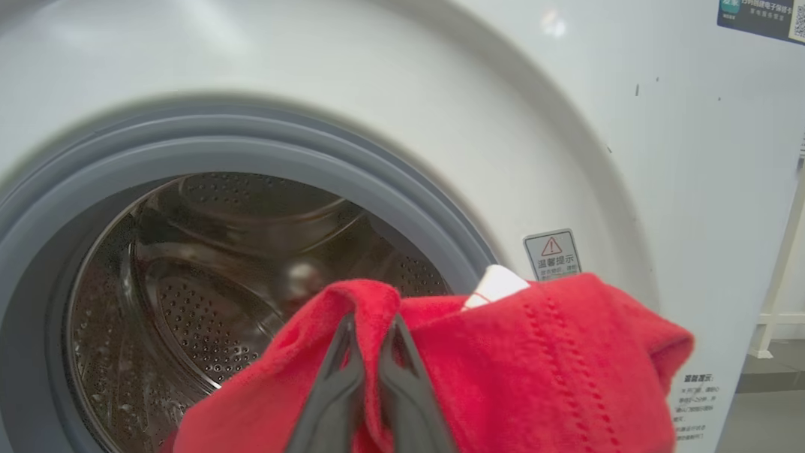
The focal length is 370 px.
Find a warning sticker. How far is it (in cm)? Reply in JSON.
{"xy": [552, 250], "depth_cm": 19.0}
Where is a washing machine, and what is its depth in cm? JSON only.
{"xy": [425, 160], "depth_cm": 16.6}
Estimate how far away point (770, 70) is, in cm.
16.2
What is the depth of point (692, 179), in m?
0.169
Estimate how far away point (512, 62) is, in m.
0.157
